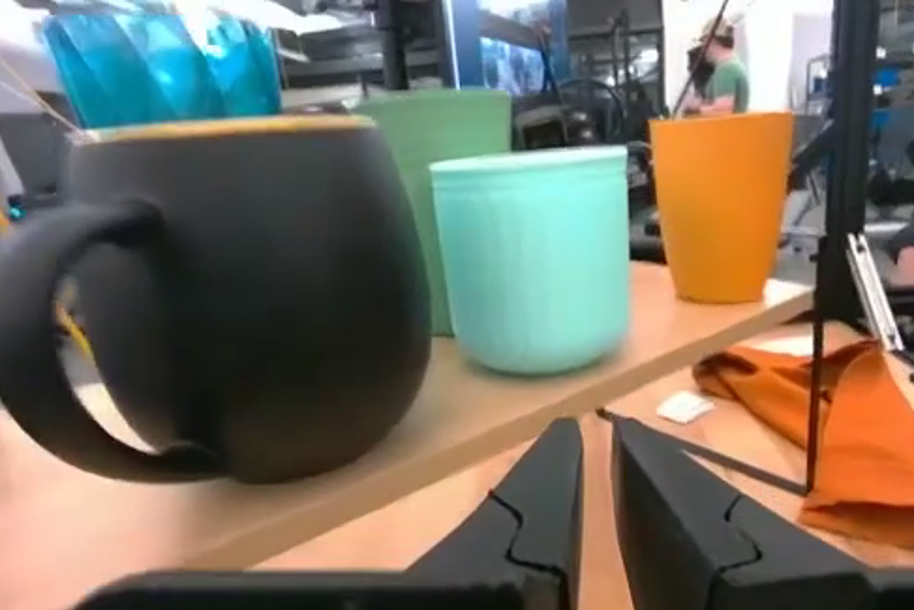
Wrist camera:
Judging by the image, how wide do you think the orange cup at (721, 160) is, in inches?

Approximately 2.8 in.

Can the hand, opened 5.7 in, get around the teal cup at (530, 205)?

Yep.

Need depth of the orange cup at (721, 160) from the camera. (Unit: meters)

It's 0.323 m away.

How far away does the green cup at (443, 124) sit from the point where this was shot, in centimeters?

The green cup at (443, 124) sits about 29.1 cm away.

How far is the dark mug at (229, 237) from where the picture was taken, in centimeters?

Maybe 15.5 cm.

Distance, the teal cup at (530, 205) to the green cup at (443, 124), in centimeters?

Straight line: 8.9 cm.

